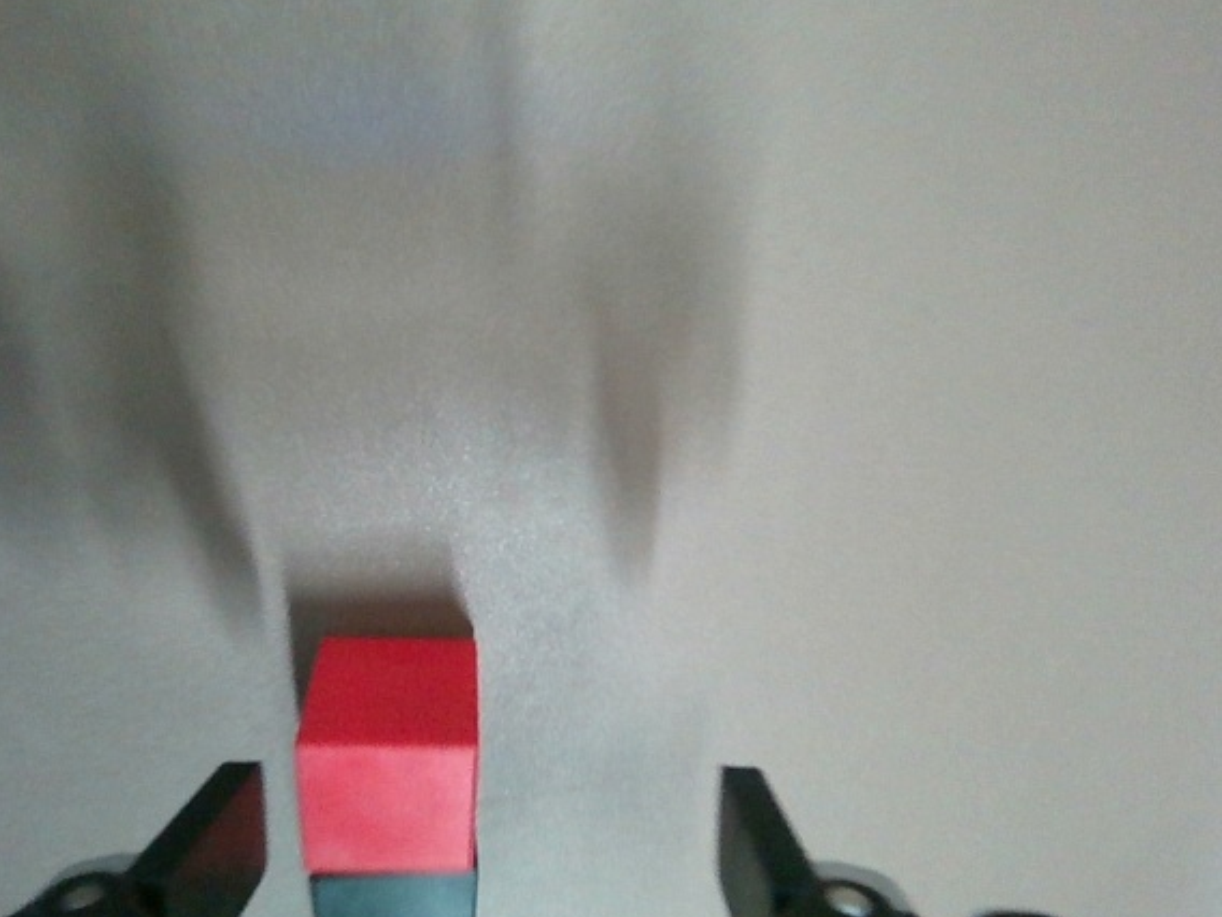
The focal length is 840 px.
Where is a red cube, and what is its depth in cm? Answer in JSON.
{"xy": [388, 726], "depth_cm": 15.3}
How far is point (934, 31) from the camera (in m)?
0.14
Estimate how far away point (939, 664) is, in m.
0.21
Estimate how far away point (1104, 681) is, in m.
0.22
